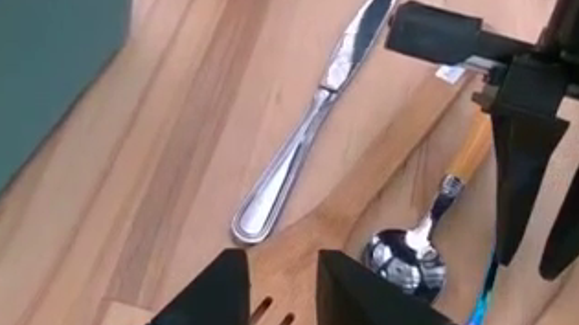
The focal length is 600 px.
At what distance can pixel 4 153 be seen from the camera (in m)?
0.268

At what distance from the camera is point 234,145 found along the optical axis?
0.323m

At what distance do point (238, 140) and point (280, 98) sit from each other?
40 mm

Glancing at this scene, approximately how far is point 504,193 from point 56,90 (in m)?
0.217

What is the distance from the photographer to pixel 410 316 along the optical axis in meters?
0.078

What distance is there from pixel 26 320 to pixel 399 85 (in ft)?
0.795

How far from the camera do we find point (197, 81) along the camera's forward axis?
1.136ft

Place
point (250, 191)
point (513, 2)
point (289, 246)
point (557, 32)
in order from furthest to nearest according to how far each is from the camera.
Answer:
point (513, 2), point (250, 191), point (289, 246), point (557, 32)

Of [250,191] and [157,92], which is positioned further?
[157,92]

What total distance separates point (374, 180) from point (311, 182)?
0.032 meters

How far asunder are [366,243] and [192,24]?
0.583ft

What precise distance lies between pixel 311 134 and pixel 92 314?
5.85 inches

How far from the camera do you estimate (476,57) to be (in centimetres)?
25.1

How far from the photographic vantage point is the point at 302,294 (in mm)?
270

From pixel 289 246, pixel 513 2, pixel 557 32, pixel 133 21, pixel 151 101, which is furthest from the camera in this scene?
pixel 513 2

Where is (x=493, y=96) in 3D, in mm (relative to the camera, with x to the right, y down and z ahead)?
(82, -27, 253)

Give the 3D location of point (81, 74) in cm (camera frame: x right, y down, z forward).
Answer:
(-11.3, -4.8, 31.3)

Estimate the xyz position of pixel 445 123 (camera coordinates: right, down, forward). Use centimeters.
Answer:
(8.7, -2.2, 34.6)

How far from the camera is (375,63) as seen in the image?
371 mm

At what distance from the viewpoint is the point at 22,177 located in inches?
11.66

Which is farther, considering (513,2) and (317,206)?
(513,2)

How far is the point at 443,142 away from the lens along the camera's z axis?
0.339 meters

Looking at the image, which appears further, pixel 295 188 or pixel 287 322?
pixel 295 188
